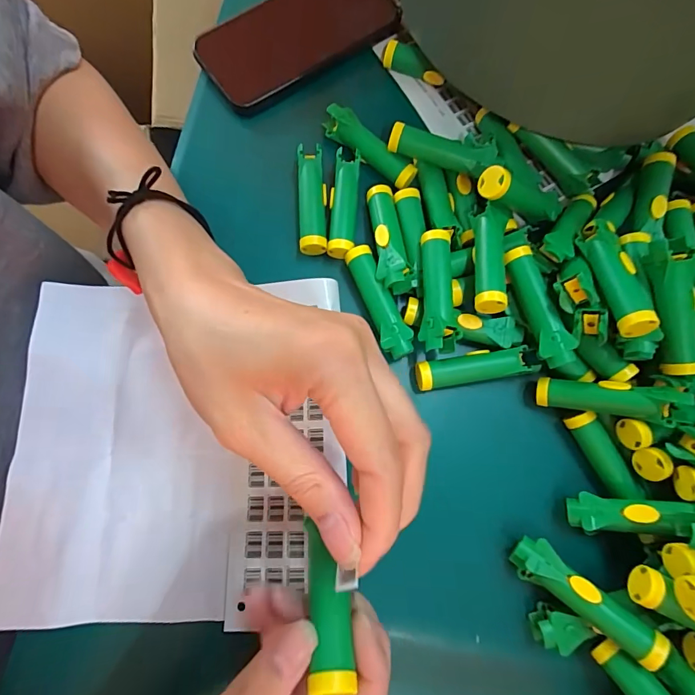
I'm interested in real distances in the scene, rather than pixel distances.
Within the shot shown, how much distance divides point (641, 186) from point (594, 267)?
88mm

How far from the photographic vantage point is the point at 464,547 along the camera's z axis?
11.20 inches

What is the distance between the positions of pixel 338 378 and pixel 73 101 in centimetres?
22.9

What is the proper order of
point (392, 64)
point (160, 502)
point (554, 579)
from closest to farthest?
point (554, 579), point (160, 502), point (392, 64)

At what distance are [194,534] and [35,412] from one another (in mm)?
128

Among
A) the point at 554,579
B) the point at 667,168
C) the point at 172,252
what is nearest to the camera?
the point at 172,252

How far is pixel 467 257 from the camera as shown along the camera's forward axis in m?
0.290

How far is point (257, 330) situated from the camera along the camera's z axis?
15.1cm

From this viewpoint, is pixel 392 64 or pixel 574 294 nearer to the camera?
pixel 574 294

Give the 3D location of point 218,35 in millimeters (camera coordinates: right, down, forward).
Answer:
(-105, -252, 333)

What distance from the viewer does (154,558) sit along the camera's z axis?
253mm

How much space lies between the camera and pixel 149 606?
0.244 meters

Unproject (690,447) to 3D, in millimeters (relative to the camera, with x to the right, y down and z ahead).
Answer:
(197, 57, 236)

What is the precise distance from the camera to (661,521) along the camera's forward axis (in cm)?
23.2

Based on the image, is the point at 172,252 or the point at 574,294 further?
the point at 574,294

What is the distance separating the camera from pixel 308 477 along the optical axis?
0.151m

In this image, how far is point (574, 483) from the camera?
271mm

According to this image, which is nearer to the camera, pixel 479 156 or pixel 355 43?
pixel 479 156

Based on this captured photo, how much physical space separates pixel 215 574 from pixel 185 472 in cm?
6.4

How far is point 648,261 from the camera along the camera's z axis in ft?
0.816

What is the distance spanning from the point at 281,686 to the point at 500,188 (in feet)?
0.905

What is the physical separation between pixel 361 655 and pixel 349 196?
10.89 inches

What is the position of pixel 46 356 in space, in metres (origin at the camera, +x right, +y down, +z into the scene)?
(-0.197, 0.006, 0.269)
